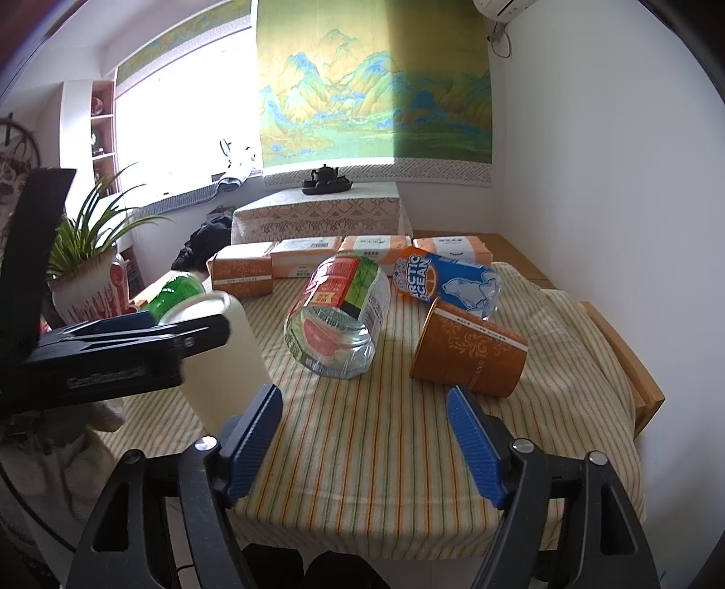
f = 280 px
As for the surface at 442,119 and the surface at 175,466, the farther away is the surface at 442,119.
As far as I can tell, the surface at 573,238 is 884 mm from the camera.
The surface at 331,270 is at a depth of 257 mm.
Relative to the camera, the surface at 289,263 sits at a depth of 435 mm.
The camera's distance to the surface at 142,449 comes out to 169 mm.
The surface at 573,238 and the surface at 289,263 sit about 1100 mm from each other.
